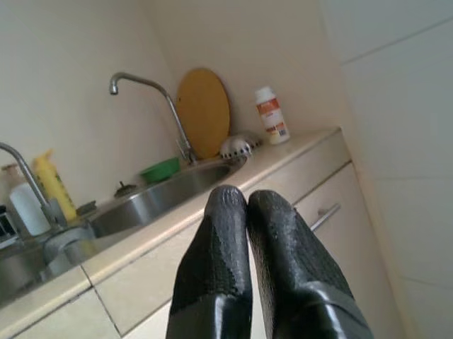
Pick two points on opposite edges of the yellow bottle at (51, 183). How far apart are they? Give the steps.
Real size ~ 18.3 cm
Endpoints: (41, 155), (65, 217)
Size in pixels = sqrt((65 - 41)**2 + (217 - 155)**2) = 66 px
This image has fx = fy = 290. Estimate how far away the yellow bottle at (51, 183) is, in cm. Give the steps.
Distance from the camera = focal length * real size / size in pixels = 290 * 18.3 / 66 = 80.4 cm
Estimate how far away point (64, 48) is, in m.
0.878
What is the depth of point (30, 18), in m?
0.840
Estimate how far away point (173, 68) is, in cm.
104.1
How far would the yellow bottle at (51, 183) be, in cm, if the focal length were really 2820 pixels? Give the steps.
Distance from the camera = focal length * real size / size in pixels = 2820 * 18.3 / 66 = 781.9 cm
